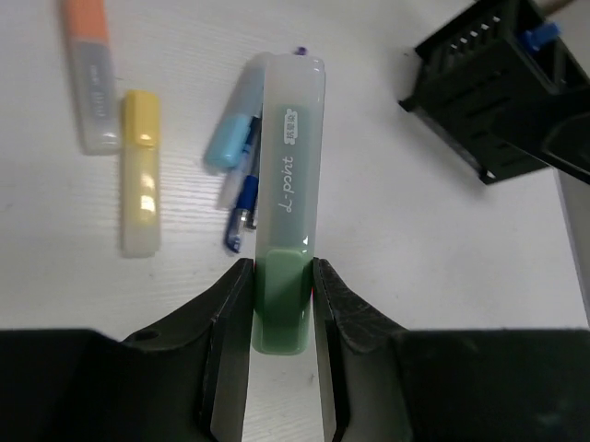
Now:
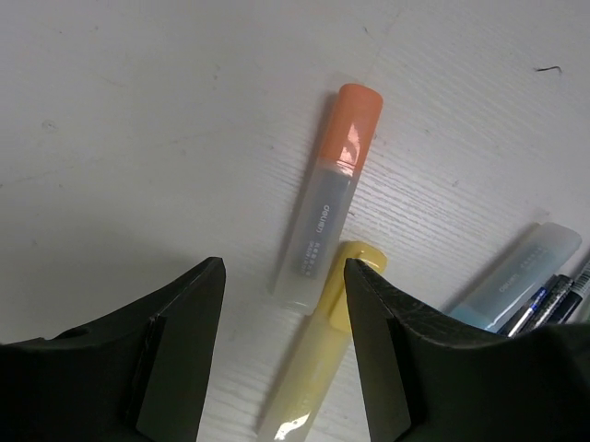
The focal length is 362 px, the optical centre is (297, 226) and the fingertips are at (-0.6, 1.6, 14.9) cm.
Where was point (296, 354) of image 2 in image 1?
[125, 177]
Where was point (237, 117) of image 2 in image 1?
out of view
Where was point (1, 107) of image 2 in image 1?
out of view
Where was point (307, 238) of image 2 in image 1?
[90, 91]
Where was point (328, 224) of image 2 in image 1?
[101, 78]
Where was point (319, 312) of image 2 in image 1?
[127, 142]
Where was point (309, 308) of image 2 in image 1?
[118, 143]
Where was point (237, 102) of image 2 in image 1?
out of view
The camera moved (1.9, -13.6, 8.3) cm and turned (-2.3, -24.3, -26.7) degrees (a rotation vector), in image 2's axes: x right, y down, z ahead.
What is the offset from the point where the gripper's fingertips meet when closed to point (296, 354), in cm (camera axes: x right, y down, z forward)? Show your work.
In image 1: (125, 177)
Lens distortion: small
Without the rotation = (125, 177) rotated by (2.3, 24.3, 26.7) degrees = (324, 134)
Parallax in y = 134 - 354 = -220 px
Pixels from centre = 134 - 226 = -92 px
Depth = (focal length · move down - pixels from centre · move ahead) / parallax = (362 · (-13.6) - (-92) · 8.3) / (-220) = (-4923.2 - (-763.6)) / (-220) = -4159.6 / (-220) = 18.9 cm
Right of the camera = (x - centre x) · depth / focal length = (296 - 297) · 18.9 / 362 = -0.1 cm
Down from the camera = (y - centre y) · depth / focal length = (354 - 226) · 18.9 / 362 = 6.7 cm
From the fingertips = (right, down, depth) - fingertips = (-0.1, 6.7, 18.9) - (-0.6, 1.6, 14.9) = (0.5, 5.1, 4.0) cm
Would closing now pinch that exact spot? no
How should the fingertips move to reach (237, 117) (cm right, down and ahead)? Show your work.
In image 1: out of view, so can't triangulate
Estimated depth ≈ 18.3 cm
Right of the camera = (x - centre x) · depth / focal length = (237 - 297) · 18.3 / 362 = -3.0 cm
Down from the camera = (y - centre y) · depth / focal length = (117 - 226) · 18.3 / 362 = -5.5 cm
From the fingertips = (right, down, depth) - fingertips = (-3.0, -5.5, 18.3) - (-0.6, 1.6, 14.9) = (-2.4, -7.1, 3.4) cm
Would closing now pinch that exact spot? no
